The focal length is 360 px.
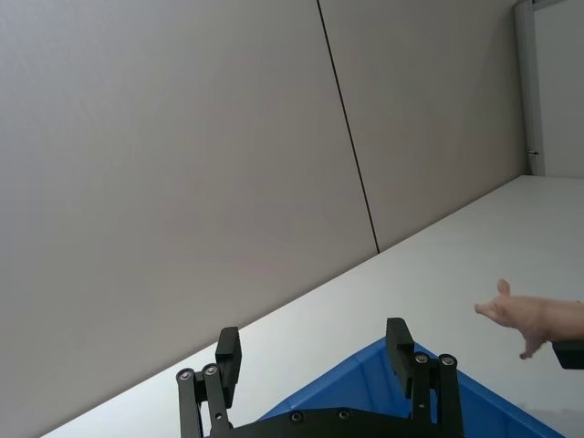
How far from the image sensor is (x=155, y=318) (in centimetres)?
50.3

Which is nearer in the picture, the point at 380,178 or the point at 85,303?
the point at 85,303

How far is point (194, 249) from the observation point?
1.688 feet

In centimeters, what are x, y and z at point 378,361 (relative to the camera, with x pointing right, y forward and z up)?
(7.9, 33.3, -13.8)

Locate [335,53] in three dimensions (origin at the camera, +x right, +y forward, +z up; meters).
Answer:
(0.065, 0.561, 0.251)

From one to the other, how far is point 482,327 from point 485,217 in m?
0.31

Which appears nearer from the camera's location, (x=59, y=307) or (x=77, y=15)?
(x=77, y=15)

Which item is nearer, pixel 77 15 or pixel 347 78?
pixel 77 15

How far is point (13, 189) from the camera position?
411 millimetres

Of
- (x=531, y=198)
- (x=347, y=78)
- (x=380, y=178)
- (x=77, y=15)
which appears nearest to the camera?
(x=77, y=15)

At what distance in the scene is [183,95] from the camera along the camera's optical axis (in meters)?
0.48

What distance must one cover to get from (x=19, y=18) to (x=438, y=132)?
64.2 centimetres

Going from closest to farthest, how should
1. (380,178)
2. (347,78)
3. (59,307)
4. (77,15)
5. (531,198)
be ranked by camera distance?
(77,15), (59,307), (347,78), (380,178), (531,198)

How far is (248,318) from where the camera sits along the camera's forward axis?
1.865ft

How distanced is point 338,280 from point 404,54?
402 millimetres

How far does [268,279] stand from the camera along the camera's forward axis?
1.882ft

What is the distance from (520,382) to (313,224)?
0.34m

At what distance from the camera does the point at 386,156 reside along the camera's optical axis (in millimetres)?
634

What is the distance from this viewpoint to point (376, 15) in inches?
22.75

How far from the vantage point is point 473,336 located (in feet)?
1.34

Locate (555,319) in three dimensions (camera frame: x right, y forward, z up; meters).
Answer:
(0.171, 0.233, -0.070)

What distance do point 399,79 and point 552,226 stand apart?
0.35 meters

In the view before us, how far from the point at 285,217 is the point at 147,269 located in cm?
21.5
